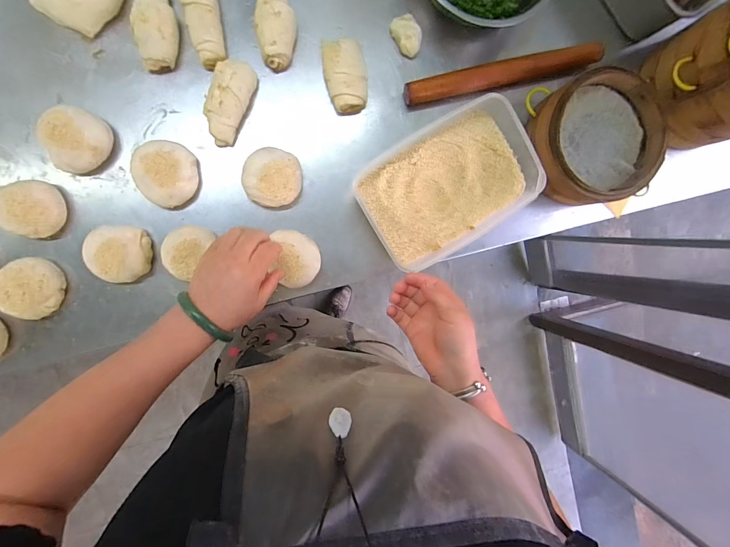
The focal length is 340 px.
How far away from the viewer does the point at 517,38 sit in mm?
529

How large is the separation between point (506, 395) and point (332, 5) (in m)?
1.427

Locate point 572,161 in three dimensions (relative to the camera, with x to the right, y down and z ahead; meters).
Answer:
(0.296, -0.159, 0.490)

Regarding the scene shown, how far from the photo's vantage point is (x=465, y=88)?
0.477 metres

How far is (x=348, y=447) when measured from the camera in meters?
0.221

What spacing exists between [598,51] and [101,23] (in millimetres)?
658

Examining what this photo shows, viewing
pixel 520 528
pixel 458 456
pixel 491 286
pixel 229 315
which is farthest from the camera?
pixel 491 286

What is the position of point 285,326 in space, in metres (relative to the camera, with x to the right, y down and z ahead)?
(-0.151, 0.101, 0.647)

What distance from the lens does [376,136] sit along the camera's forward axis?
19.39 inches

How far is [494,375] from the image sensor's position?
4.600 ft

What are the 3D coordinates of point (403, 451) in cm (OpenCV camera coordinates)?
(2.5, 11.4, 21.9)

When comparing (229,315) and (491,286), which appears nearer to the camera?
(229,315)

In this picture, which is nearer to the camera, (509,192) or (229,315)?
(229,315)

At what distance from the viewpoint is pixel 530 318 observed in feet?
4.461

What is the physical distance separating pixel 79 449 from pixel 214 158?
1.142 feet

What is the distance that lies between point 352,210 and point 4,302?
1.444 feet

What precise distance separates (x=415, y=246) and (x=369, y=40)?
292 mm

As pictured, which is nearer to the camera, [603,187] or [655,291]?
[603,187]

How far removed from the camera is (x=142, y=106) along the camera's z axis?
17.51 inches

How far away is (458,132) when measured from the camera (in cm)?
45.1

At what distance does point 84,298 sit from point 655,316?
207.7 centimetres

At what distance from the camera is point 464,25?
49.0 centimetres

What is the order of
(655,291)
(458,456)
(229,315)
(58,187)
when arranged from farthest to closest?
(655,291), (58,187), (229,315), (458,456)
